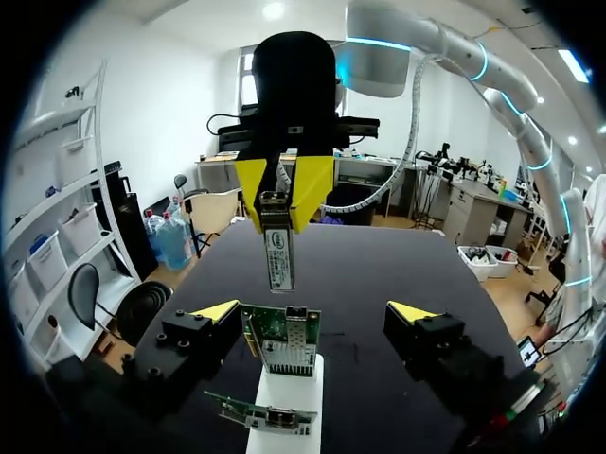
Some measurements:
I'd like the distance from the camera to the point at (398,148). 8.2 ft
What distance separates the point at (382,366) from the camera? 0.7 ft
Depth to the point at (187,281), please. 1.1 ft
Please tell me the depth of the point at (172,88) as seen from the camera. 4.8 ft
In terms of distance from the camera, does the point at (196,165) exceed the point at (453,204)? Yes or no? Yes
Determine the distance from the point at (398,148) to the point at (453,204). 4.2 ft
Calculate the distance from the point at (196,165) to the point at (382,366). 9.9 ft
